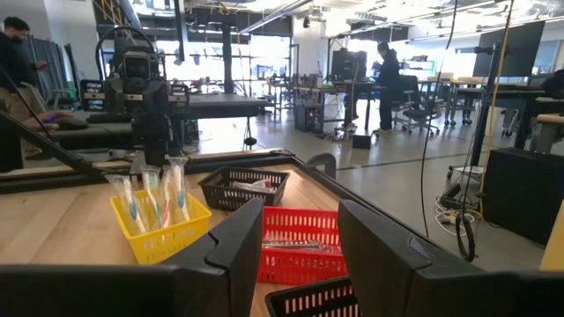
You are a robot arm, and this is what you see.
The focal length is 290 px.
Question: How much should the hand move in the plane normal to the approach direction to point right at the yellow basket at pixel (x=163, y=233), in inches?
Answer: 6.5 inches to the left, 6.6 inches down

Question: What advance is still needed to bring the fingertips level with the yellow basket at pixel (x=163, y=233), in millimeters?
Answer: 223 millimeters

